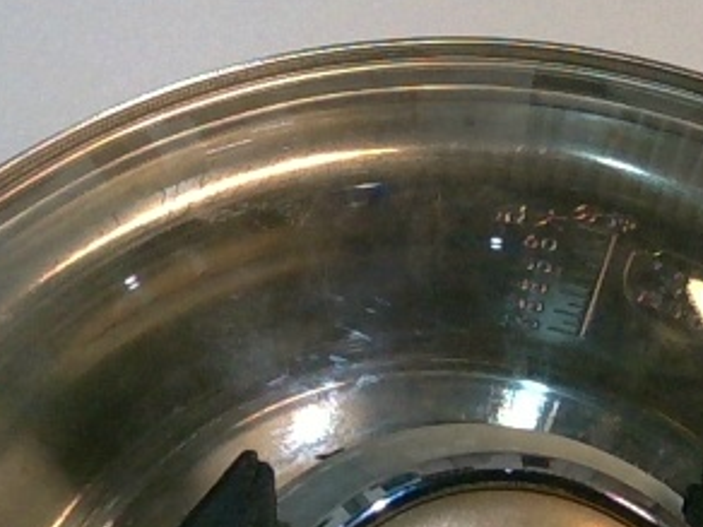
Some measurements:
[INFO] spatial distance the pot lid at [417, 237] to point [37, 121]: 22.8 centimeters
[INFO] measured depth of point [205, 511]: 8.0 centimeters
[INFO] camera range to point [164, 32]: 40.1 centimeters
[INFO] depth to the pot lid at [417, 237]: 20.4 centimeters
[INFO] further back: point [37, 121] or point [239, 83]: Point [37, 121]
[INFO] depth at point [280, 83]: 19.7 centimeters
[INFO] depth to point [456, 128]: 20.0 centimeters
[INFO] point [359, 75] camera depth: 19.9 centimeters
